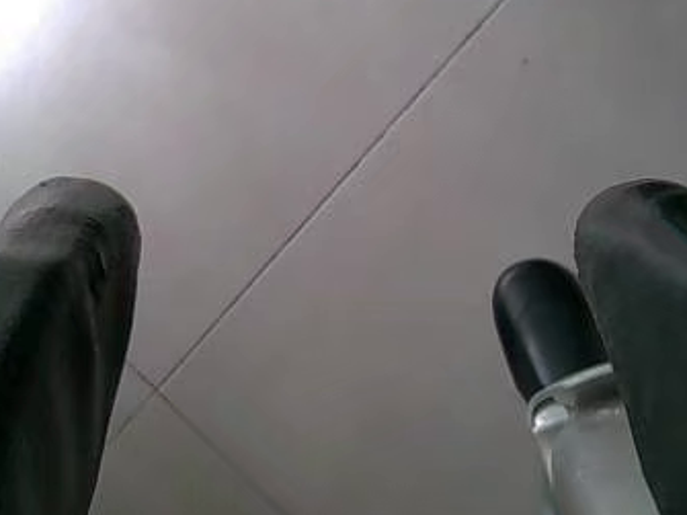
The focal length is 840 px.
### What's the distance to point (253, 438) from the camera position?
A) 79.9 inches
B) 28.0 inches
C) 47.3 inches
B) 28.0 inches

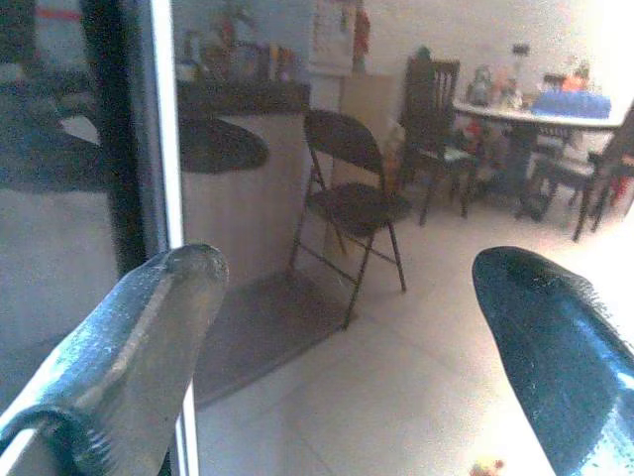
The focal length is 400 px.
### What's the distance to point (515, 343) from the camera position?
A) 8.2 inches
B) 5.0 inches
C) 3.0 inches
C) 3.0 inches

